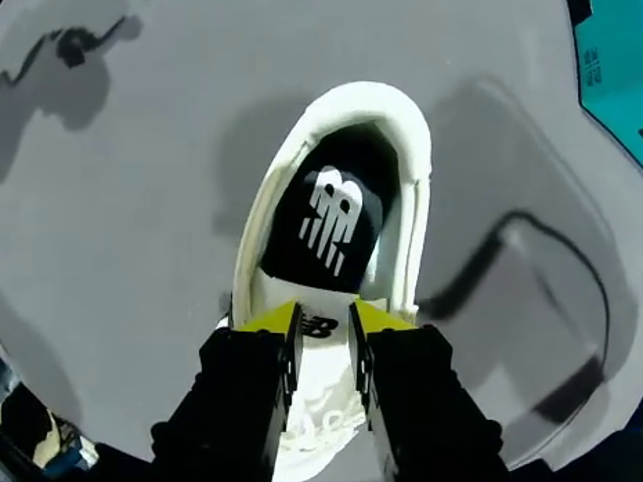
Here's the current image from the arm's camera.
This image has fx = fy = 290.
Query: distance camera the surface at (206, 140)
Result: 19.9 centimetres.
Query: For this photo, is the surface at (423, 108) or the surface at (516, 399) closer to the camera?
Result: The surface at (423, 108).
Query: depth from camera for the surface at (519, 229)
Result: 21.2 centimetres.
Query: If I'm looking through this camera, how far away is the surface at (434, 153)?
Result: 20.4 centimetres.
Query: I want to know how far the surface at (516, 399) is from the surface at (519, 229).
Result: 19.1 centimetres.
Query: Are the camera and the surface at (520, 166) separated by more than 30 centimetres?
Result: No.
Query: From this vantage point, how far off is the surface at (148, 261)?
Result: 20.8 centimetres.
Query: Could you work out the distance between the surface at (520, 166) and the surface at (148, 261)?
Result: 32.2 centimetres.
